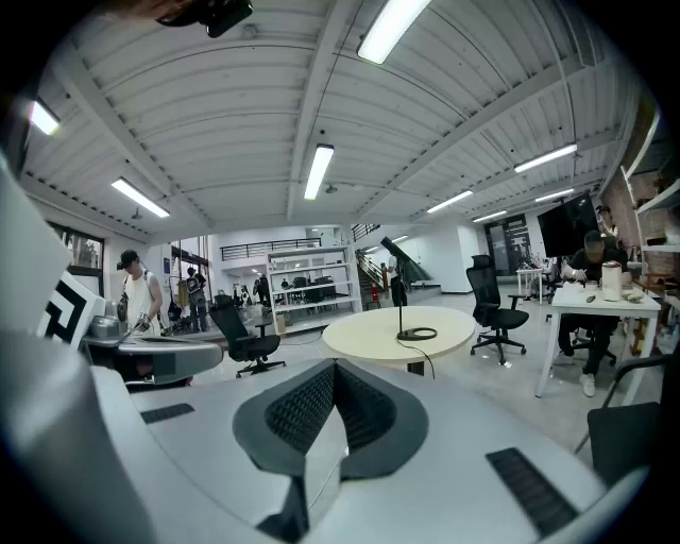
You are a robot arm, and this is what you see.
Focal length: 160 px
What's the distance from my viewpoint to the lamp at 395,253, in m?

It's roughly 0.77 m from the lens.

i need the depth for point 242,154
Measure in m.

That's 1.65 m.

Depth to point 400,180, please. Measure in m.

Maybe 2.68 m.

Does the gap between the lens and point 265,207 exceed 4 m? Yes or no?

No.

how much deeper in the frame is point 322,211 than point 367,185
Measure in m.

Estimated 1.15 m.

Which has the lower depth value, point 483,298 or point 345,326?

point 345,326

How far is it from the lamp at 395,253 over to point 322,211, in m?

3.71 m or so.

